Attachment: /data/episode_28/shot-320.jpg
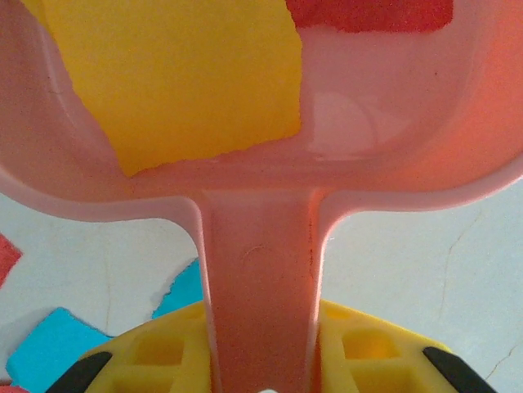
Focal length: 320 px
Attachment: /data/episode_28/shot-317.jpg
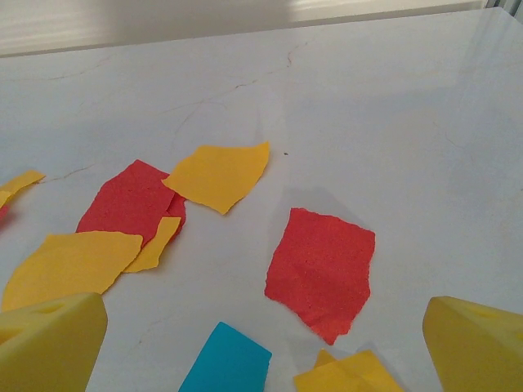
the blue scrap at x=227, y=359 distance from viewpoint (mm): 152
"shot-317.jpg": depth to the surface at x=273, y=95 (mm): 292
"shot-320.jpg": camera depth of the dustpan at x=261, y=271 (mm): 65
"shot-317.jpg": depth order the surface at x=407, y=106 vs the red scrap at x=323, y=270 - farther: surface at x=407, y=106
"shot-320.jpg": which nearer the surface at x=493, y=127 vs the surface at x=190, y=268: surface at x=493, y=127
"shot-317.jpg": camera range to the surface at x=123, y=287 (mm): 182
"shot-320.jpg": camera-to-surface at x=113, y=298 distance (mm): 134
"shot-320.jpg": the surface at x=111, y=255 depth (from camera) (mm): 126
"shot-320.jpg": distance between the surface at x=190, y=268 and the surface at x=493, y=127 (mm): 110
